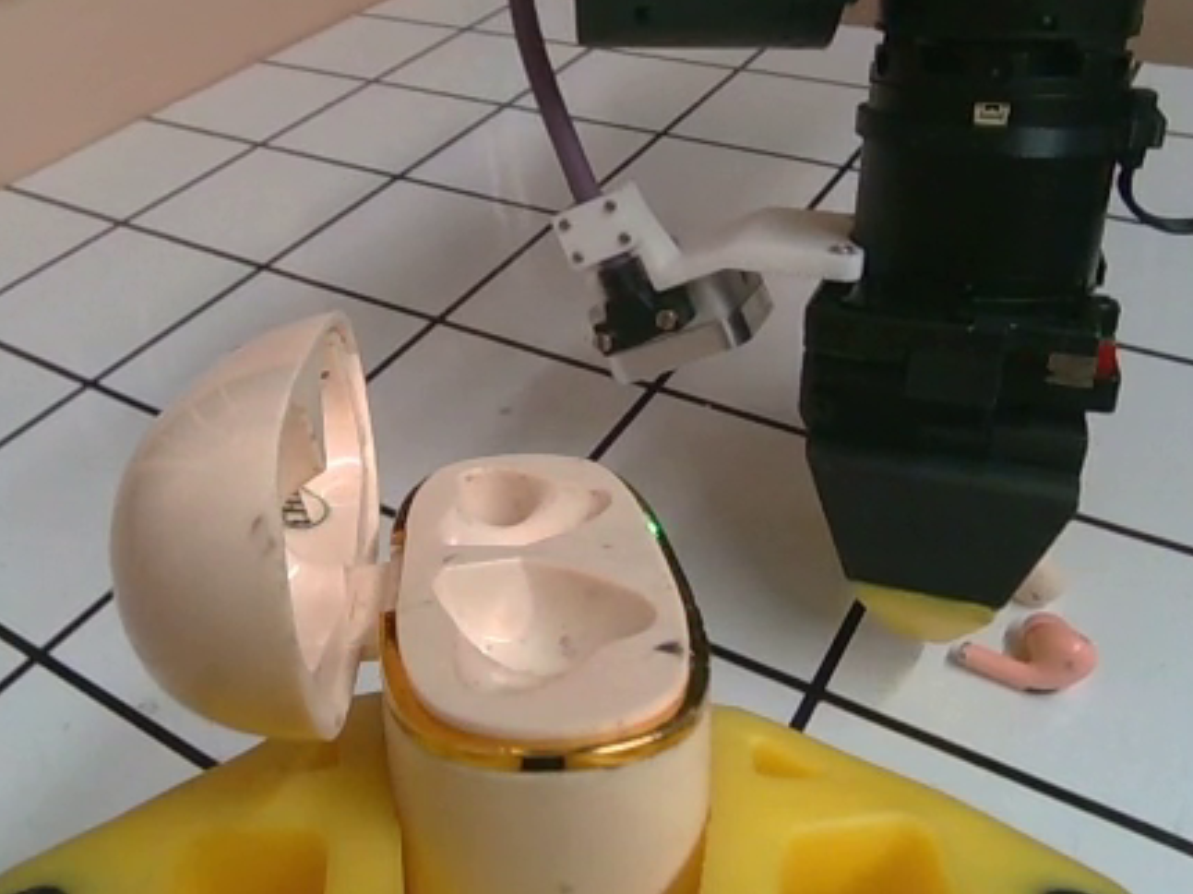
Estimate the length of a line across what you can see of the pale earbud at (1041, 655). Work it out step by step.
True size ≈ 2.8 cm
Edge pixels: (987, 677), (1087, 637)
Size in pixels = sqrt((1087 - 987)^2 + (677 - 637)^2) = 108 px
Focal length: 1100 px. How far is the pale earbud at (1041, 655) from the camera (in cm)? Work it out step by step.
Depth = focal length * true size / size in pixels = 1100 * 2.8 / 108 = 28.5 cm
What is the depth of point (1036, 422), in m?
0.246
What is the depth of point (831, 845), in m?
0.070
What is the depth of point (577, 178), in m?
0.280
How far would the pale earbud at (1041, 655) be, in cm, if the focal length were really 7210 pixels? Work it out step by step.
Depth = focal length * true size / size in pixels = 7210 * 2.8 / 108 = 186.9 cm
